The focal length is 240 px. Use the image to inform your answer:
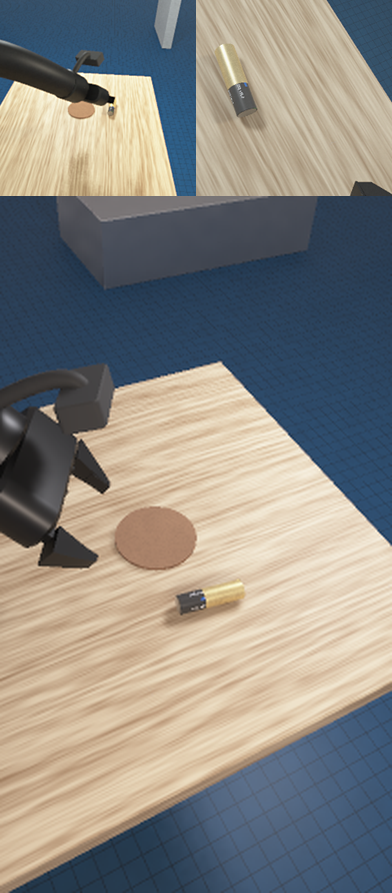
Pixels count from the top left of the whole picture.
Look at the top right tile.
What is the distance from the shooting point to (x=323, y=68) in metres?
0.29

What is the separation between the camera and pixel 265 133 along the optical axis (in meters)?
0.23

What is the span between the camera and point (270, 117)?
9.52 inches

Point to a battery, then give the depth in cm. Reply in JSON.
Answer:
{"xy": [235, 80], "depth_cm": 22.2}

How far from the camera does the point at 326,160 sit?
0.24m

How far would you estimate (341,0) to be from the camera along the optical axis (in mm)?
1247

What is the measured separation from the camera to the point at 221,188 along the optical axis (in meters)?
0.20

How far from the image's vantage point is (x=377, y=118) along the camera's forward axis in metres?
0.28
